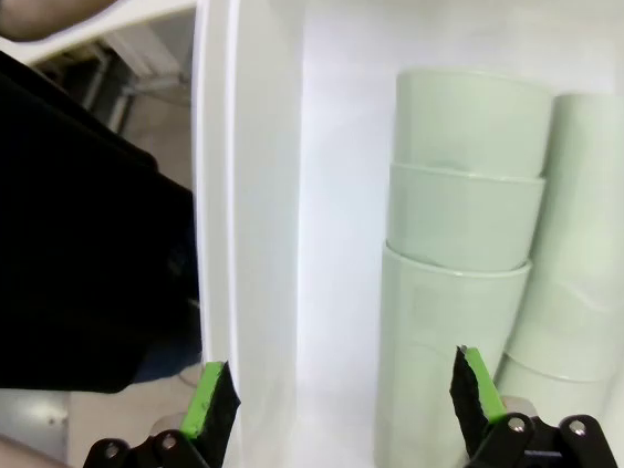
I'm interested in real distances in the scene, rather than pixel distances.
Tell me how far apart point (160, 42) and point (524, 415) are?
202.3 cm

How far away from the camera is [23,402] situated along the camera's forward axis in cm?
153.3

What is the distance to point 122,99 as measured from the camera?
1.939 meters

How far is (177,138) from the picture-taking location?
68.40 inches

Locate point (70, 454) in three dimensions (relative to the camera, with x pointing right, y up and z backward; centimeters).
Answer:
(-110.6, -99.3, -139.5)

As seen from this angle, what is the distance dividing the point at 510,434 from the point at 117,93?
234.4cm

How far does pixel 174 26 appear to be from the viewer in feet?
5.314

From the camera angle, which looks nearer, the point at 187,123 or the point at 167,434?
the point at 167,434

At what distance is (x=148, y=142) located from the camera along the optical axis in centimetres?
178.4

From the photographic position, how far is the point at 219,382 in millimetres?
123

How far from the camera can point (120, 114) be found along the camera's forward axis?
1.907 meters

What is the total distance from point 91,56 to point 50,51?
1.363m

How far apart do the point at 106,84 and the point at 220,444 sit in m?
2.398

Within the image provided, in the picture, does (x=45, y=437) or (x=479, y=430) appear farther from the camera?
(x=45, y=437)

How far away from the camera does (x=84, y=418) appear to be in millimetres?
1429

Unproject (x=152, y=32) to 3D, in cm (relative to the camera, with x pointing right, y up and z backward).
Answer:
(-74.7, 94.7, -161.6)

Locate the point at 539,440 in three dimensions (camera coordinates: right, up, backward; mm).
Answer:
(60, -54, -84)

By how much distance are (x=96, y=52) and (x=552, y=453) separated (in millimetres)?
2499

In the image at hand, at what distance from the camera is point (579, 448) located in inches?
2.82

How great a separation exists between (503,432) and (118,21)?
3.079 feet

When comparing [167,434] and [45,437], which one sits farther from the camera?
[45,437]
